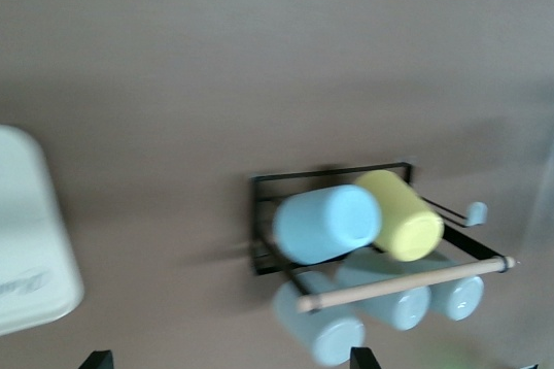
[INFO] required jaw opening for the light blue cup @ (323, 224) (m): 0.064
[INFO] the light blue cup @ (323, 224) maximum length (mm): 110
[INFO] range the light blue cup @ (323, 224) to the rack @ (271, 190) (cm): 15.2
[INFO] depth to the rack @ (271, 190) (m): 0.492
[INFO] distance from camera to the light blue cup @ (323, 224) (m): 0.349
